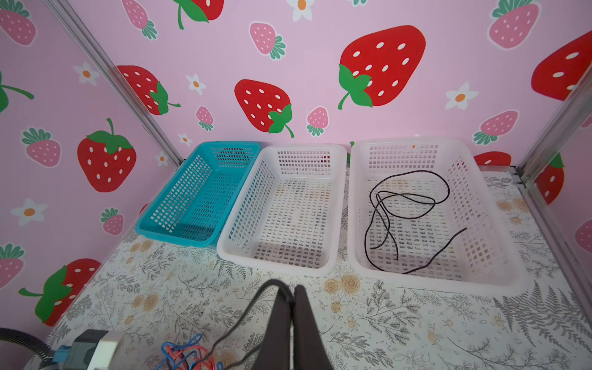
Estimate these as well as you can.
In camera coordinates, the spot at pixel <395, 196> has a depth of 0.556 metres.
In camera coordinates, the spot at pixel <515, 63> has a depth of 0.416 metres.
In camera coordinates, the spot at pixel <366, 159> has a depth of 0.594 metres.
In camera coordinates, the spot at pixel <217, 269> has a depth of 0.540 metres.
In camera coordinates, the spot at pixel <252, 37> has a depth of 0.516 metres.
In camera coordinates, the spot at pixel <116, 178> has a depth of 0.714 metres.
The depth at the spot at pixel <129, 183> is 0.755 metres.
In the real scene, the spot at pixel <252, 37> and the spot at pixel <116, 178> are separated by 0.633 metres, point to point.
